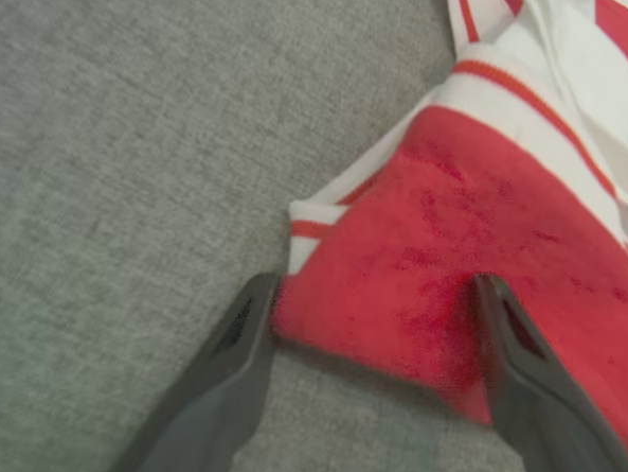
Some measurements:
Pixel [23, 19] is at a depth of 9.6 centimeters.
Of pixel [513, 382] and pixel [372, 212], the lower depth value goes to pixel [513, 382].
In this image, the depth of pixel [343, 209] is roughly 10.8 centimeters.
